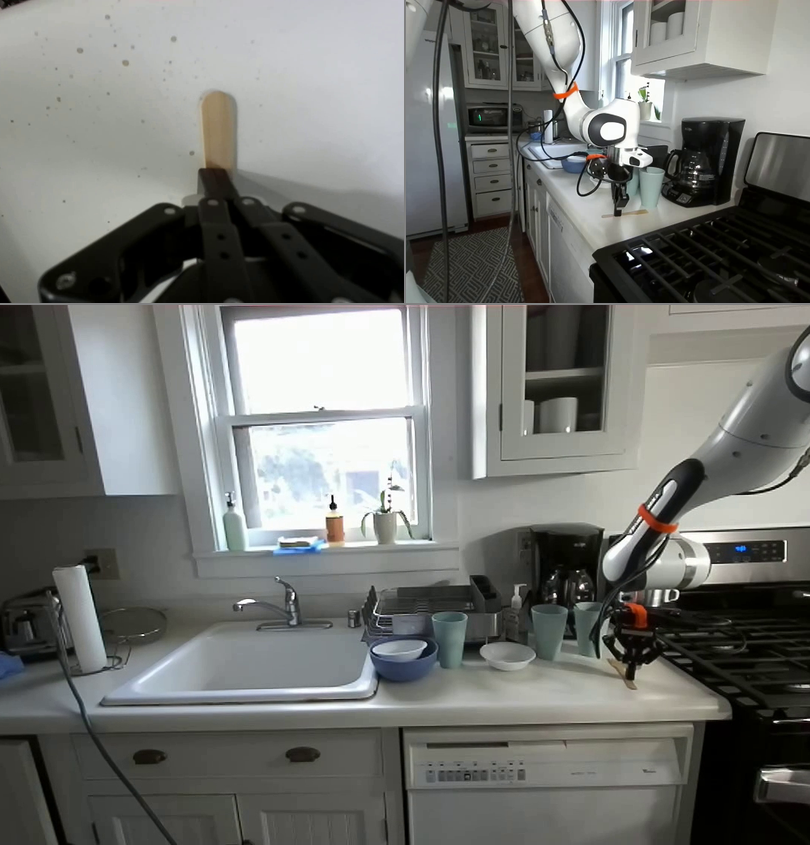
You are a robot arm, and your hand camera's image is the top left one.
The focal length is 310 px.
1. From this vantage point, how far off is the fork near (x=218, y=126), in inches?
6.2 in
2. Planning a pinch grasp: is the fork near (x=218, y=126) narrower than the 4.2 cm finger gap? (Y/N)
Y
